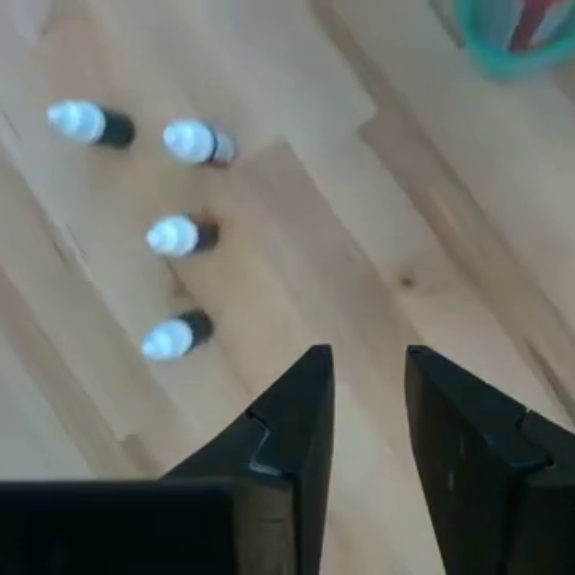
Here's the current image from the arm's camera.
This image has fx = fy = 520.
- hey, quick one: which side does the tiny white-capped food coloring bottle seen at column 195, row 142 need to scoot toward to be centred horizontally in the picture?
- right
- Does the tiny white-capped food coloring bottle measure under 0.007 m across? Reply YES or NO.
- NO
